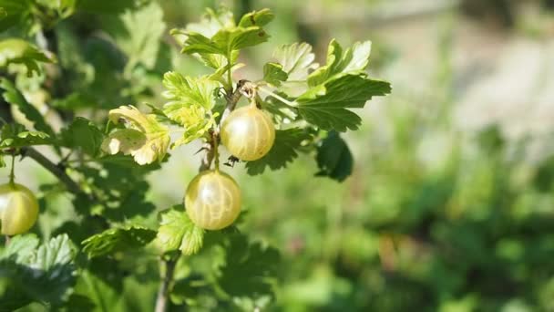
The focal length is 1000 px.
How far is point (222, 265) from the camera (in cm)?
39.0
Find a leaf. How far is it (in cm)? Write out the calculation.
Pixel: (225, 36)
Edge pixels: (183, 45), (271, 18)
Apparent size = √((271 − 183)² + (45 − 18)²) = 92 px
Actual size ≈ 2.5 cm
Distance = focal length × actual size ÷ apparent size = 1000 × 2.5 ÷ 92 = 27.2 cm
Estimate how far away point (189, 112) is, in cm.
27.9
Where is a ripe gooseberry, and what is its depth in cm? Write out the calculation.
Pixel: (212, 200)
Edge pixels: (211, 170), (213, 229)
Apparent size = √((213 − 211)² + (229 − 170)²) = 59 px
Actual size ≈ 1.7 cm
Distance = focal length × actual size ÷ apparent size = 1000 × 1.7 ÷ 59 = 28.8 cm
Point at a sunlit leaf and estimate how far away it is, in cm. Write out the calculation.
Pixel: (117, 240)
Edge pixels: (83, 247), (155, 233)
Apparent size = √((155 − 83)² + (247 − 233)²) = 73 px
Actual size ≈ 2.2 cm
Distance = focal length × actual size ÷ apparent size = 1000 × 2.2 ÷ 73 = 30.1 cm
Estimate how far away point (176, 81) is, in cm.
28.2
